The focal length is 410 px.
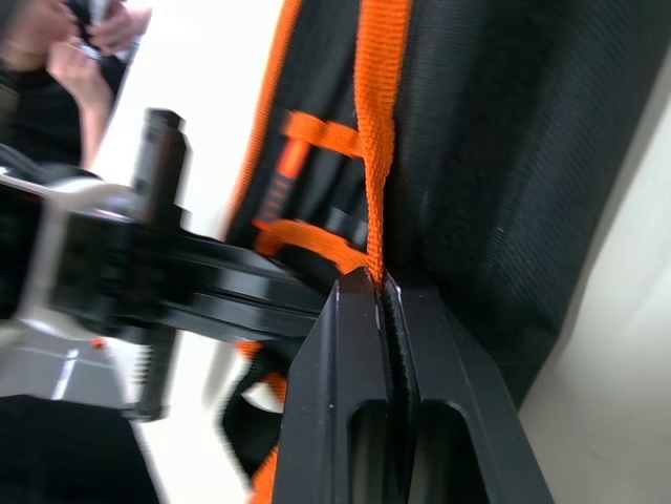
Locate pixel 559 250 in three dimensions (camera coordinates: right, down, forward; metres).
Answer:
(0.047, 0.000, 0.085)

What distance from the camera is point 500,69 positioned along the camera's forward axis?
8.8 cm

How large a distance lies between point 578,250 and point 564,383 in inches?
1.10

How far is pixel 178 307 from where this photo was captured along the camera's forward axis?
0.141 meters

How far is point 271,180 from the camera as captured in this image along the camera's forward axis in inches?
6.39

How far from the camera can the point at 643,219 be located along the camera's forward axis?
0.264 feet

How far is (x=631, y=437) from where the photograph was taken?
0.077 meters

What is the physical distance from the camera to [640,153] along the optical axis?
8.3 cm

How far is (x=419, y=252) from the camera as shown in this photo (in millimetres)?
97

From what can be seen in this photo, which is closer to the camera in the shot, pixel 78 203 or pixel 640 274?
pixel 640 274

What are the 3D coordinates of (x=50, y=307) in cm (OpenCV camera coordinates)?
(-8.9, 1.8, 12.8)

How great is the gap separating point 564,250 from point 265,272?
8.6 centimetres

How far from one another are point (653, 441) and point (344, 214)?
0.310 feet

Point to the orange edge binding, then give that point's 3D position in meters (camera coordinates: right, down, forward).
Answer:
[379, 126], at (0.011, -0.029, 0.098)

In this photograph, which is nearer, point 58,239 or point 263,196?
point 58,239

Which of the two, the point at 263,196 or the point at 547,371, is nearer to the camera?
the point at 547,371

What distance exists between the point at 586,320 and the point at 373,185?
0.054 metres

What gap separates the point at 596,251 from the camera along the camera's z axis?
84 mm
